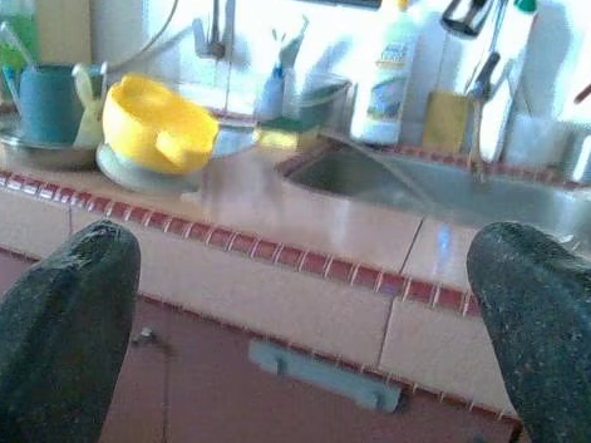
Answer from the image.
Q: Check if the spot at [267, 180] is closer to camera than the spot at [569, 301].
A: no
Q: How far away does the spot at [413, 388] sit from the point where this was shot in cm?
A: The spot at [413, 388] is at a depth of 36.7 cm.
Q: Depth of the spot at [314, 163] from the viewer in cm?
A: As far as I can tell, the spot at [314, 163] is 70.1 cm from the camera.
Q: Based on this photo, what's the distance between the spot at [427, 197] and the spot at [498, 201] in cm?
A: The spot at [427, 197] and the spot at [498, 201] are 10.3 cm apart.
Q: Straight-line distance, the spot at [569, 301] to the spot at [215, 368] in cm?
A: Between the spot at [569, 301] and the spot at [215, 368], the distance is 47.2 cm.
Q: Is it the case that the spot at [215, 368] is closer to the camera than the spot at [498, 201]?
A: yes
